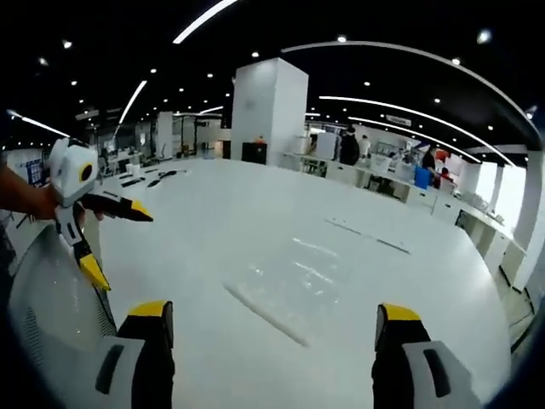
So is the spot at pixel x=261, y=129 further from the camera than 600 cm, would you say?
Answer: no
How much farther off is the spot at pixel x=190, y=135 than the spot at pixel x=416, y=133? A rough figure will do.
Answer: 152 cm
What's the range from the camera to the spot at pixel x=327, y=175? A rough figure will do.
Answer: 221 cm
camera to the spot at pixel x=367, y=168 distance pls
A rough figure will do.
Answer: 202 cm
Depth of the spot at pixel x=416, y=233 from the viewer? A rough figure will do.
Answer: 52 cm
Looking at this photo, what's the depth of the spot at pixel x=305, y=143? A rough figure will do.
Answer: 229 cm
